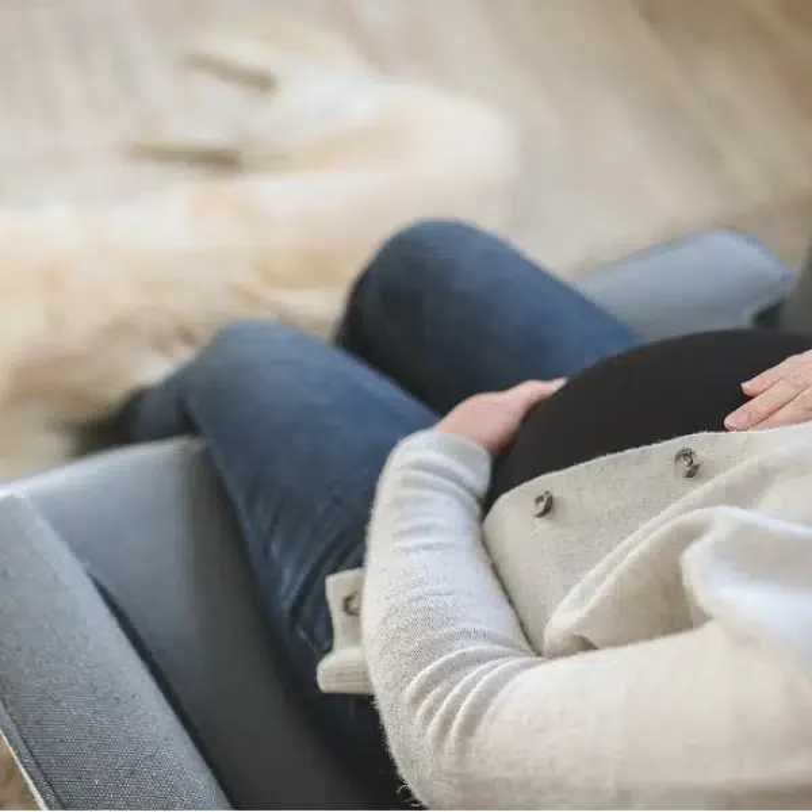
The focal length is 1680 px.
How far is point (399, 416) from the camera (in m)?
1.65
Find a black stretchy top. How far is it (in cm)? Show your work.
Location: (640, 401)
Endpoints: (494, 468), (808, 339)
Span in the image = √((808 - 494)² + (468 - 339)²) = 339 px
True span ≈ 28.9 cm
Depth = focal length · true span / span in the image = 1680 · 28.9 / 339 = 143.2 cm
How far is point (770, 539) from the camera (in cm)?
114.2
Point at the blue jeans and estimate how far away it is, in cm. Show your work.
Location: (355, 417)
Endpoints: (253, 567), (497, 242)
Span in the image = √((497 - 253)² + (567 - 242)²) = 406 px
True span ≈ 40.8 cm
Depth = focal length · true span / span in the image = 1680 · 40.8 / 406 = 168.8 cm
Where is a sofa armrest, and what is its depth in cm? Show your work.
Location: (693, 284)
Endpoints: (588, 295), (793, 276)
Span in the image = √((793 - 588)² + (295 - 276)²) = 206 px
True span ≈ 23.4 cm
Depth = focal length · true span / span in the image = 1680 · 23.4 / 206 = 190.8 cm
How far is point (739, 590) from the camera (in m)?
1.13
